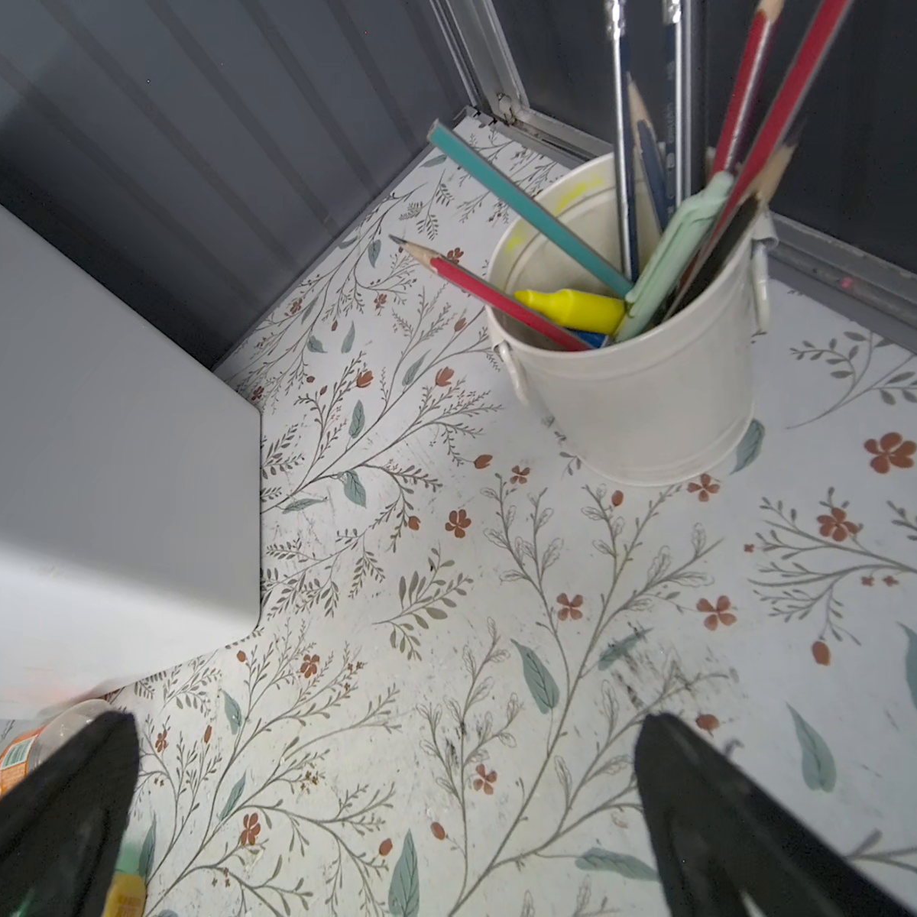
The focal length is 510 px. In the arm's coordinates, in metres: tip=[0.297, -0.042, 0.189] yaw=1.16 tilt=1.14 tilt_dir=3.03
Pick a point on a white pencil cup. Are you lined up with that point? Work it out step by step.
White pencil cup: pixel (633, 380)
Spot straight below the gripper: (603, 778)
Offset right in the picture ≈ 0.058 m
Offset up in the picture ≈ 0.112 m
Picture right, in the arm's axes = (cos(yaw), sin(yaw)) = (cos(1.16), sin(1.16)) = (0.399, 0.917)
Picture up, in the arm's axes = (-sin(yaw), cos(yaw)) = (-0.917, 0.399)
Move = offset right × picture right + offset up × picture up = 0.058 × (0.399, 0.917) + 0.112 × (-0.917, 0.399) = (-0.080, 0.098) m
Target = tip + move = (0.297, -0.042) + (-0.080, 0.098) = (0.217, 0.056) m
Distance to move = √((-0.080)² + 0.098²) = 0.127 m
Lined up (within 0.02 m)? 0.127 ≥ 0.02, so no
